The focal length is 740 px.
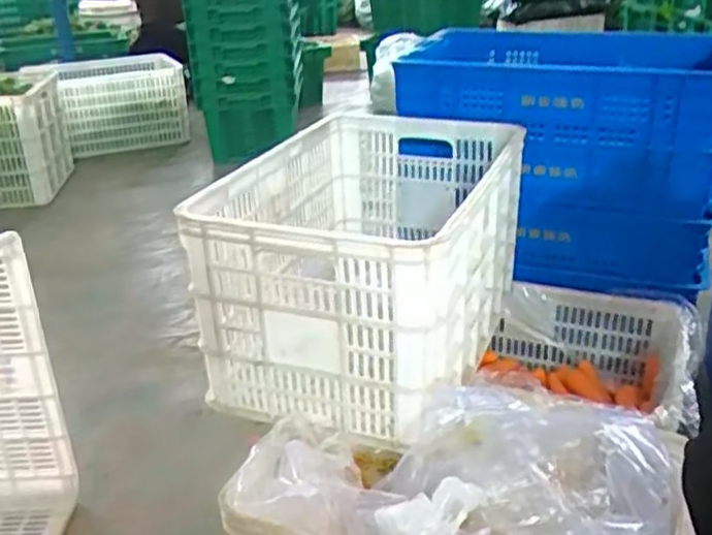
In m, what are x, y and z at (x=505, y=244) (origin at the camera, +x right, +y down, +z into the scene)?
(0.216, -0.034, 1.078)

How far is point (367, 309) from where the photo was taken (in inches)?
32.93

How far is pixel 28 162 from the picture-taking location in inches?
84.01

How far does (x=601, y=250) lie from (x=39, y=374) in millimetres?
911

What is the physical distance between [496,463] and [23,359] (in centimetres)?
76.2

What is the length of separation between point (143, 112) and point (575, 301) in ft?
5.720

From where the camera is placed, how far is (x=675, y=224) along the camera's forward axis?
108.9 cm

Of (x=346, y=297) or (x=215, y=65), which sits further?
(x=215, y=65)

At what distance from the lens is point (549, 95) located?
3.505ft

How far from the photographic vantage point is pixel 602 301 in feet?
3.838

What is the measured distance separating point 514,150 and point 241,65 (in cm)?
122.5

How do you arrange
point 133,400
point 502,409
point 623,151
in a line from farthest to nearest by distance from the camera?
point 133,400 > point 623,151 > point 502,409

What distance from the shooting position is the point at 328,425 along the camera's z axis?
0.973m

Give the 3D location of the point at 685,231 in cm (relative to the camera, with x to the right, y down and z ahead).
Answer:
(48.5, -5.2, 109.4)

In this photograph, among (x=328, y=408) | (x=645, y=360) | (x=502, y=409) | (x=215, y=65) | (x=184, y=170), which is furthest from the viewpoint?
(x=184, y=170)

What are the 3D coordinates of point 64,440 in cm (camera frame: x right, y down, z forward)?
(-50.4, 29.9, 128.4)

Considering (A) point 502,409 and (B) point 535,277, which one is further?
(B) point 535,277

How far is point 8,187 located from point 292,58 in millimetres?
957

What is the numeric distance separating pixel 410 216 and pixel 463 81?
0.252 meters

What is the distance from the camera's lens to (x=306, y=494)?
0.832m

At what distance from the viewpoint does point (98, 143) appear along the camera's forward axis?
8.167 ft

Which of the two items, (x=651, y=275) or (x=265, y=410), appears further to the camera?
(x=651, y=275)

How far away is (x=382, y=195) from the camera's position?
1227mm
